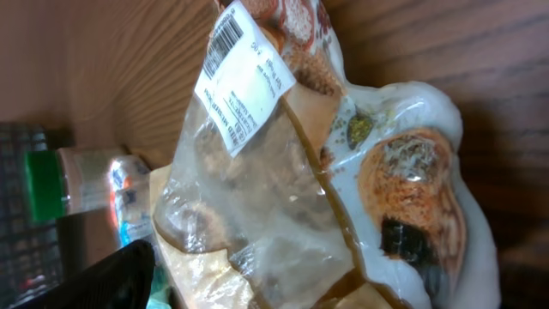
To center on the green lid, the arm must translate left.
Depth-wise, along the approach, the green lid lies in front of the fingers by 159 mm.
